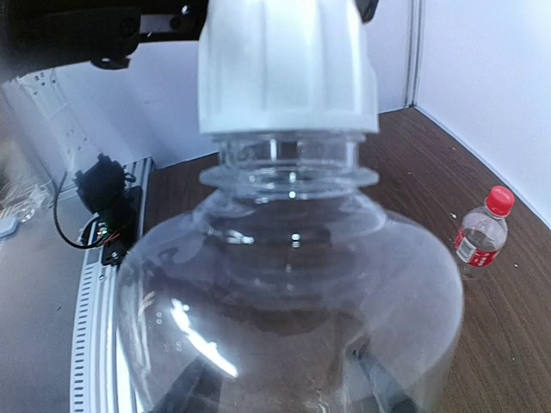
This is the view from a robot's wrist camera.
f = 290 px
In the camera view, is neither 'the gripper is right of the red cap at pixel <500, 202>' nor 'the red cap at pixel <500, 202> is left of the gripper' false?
no

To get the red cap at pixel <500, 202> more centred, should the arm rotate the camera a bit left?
no

